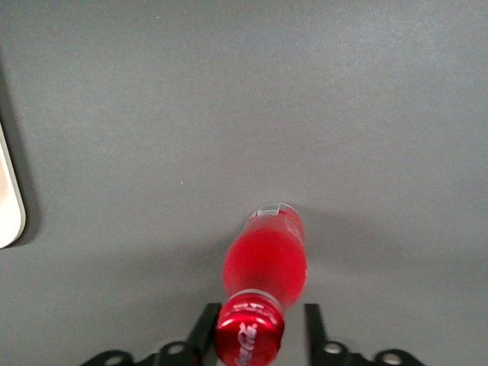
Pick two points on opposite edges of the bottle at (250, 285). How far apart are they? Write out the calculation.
Real size ~ 4.1 cm
Opposite edges: (223, 282), (300, 291)
Size in pixels = sqrt((300 - 223)**2 + (291 - 282)**2) = 78 px
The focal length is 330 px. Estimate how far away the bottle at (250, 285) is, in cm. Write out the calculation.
Depth = focal length * real size / size in pixels = 330 * 4.1 / 78 = 17.3 cm
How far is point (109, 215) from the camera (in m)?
0.303
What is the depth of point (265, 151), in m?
0.290
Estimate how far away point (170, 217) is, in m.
0.302
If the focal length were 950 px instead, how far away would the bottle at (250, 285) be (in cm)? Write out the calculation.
Depth = focal length * real size / size in pixels = 950 * 4.1 / 78 = 49.9 cm
